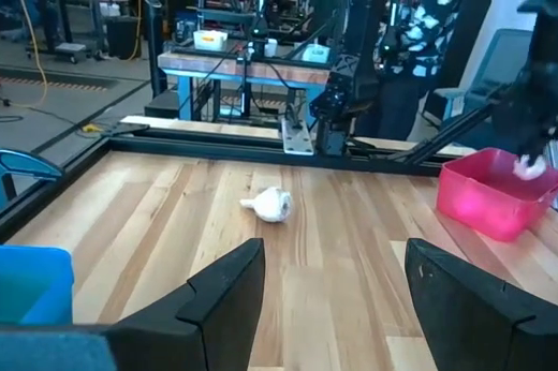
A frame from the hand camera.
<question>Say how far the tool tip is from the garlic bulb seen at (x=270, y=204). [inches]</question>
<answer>12.1</answer>
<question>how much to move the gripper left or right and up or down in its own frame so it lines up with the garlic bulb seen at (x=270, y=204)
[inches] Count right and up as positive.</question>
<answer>[-2.2, -3.7]</answer>
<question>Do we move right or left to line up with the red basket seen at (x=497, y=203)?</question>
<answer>right</answer>
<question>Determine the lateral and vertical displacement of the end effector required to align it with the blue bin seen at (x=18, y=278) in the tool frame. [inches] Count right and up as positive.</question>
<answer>[-8.6, -3.4]</answer>
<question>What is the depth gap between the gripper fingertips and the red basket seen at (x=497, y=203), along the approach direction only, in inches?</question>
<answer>12.2</answer>
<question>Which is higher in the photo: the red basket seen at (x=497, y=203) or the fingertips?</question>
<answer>the red basket seen at (x=497, y=203)</answer>
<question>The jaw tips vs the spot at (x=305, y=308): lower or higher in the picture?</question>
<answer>higher</answer>
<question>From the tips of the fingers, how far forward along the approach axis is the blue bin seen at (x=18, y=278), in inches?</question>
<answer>4.5</answer>
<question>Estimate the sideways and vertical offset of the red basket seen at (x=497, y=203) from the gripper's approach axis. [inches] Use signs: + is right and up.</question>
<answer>[8.9, -4.0]</answer>
